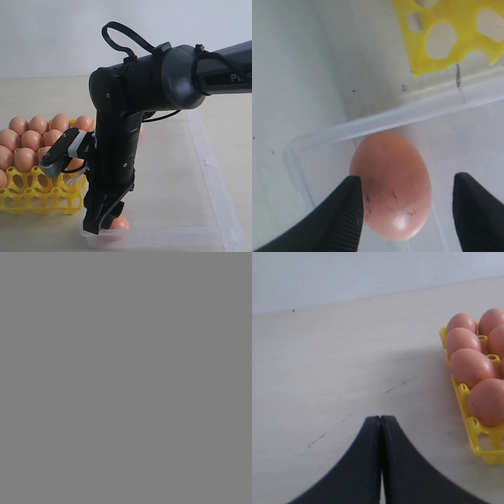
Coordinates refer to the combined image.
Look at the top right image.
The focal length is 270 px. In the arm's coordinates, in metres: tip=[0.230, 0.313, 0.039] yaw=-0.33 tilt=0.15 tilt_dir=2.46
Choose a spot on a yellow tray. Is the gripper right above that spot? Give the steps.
Yellow tray: pixel (415, 59)
Where the gripper would land: (407, 190)
Offset right in the image ≈ -0.001 m
Offset up in the image ≈ 0.056 m
Image right, in the arm's axes = (cos(yaw), sin(yaw)) = (cos(-0.33), sin(-0.33)) = (0.946, -0.324)
Image up, in the arm's axes = (-sin(yaw), cos(yaw)) = (0.324, 0.946)
Move = offset right · image right + offset up · image up = -0.001 · (0.946, -0.324) + 0.056 · (0.324, 0.946) = (0.017, 0.053) m
Target = tip + move = (0.230, 0.313) + (0.017, 0.053) = (0.247, 0.366) m
Distance to move = √(0.017² + 0.053²) = 0.056 m
Lined up (within 0.02 m)? 0.056 ≥ 0.02, so no
